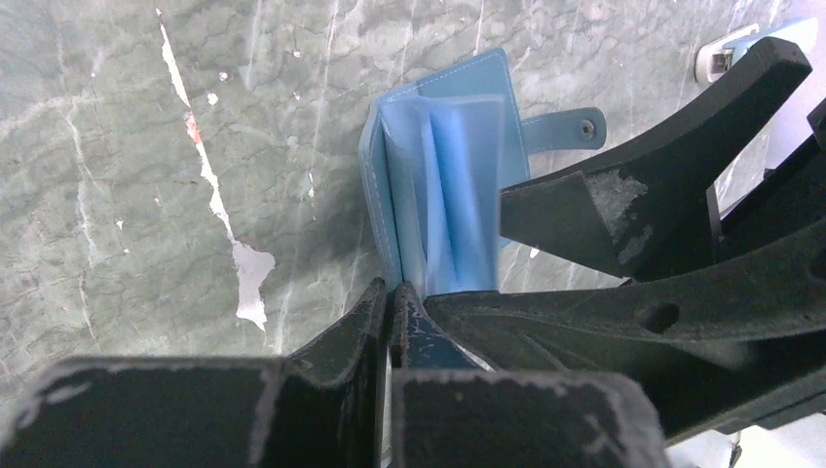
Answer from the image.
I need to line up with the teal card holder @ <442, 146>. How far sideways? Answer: right by 1.7 cm
